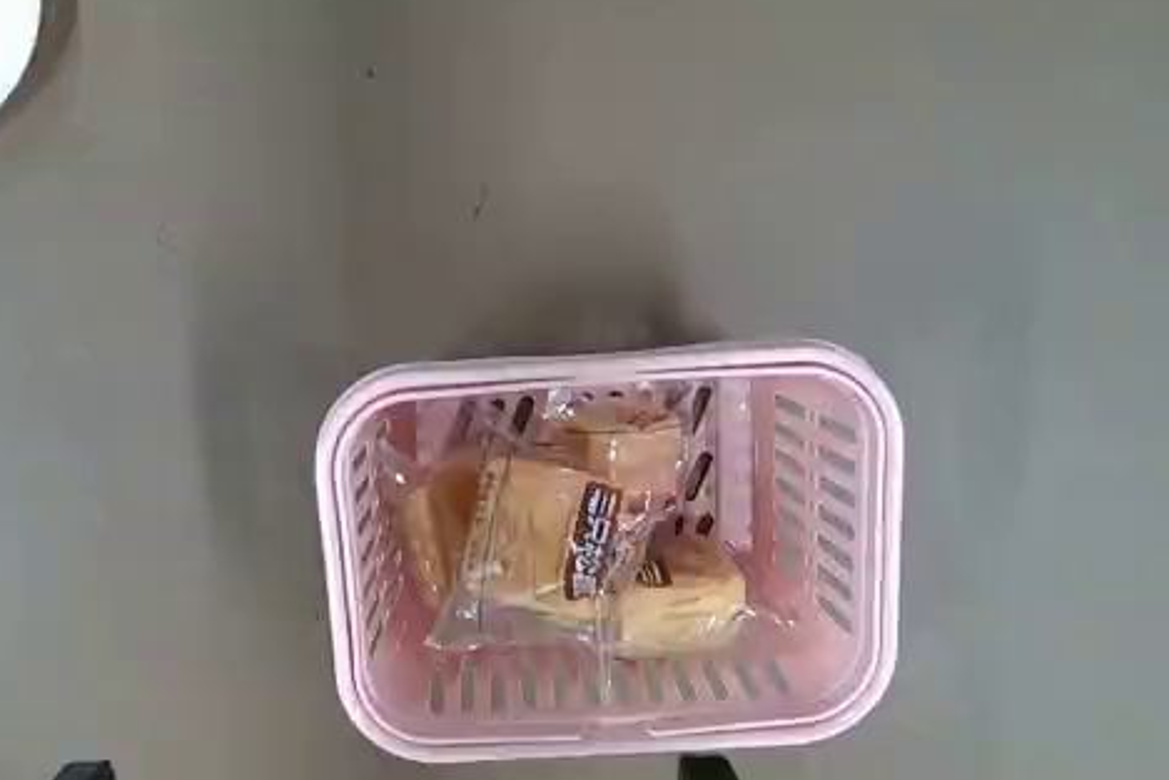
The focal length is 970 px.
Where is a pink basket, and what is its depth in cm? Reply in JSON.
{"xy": [370, 646], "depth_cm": 48.9}
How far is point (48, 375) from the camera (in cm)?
60.7
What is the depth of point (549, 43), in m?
0.557
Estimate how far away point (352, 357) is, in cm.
59.9
